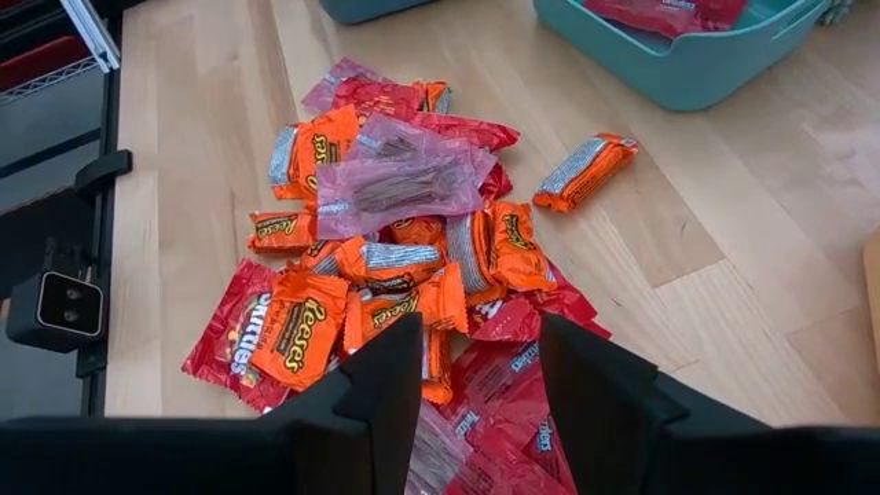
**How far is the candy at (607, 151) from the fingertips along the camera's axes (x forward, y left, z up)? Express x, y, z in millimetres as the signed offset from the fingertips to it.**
(182, -97, 84)

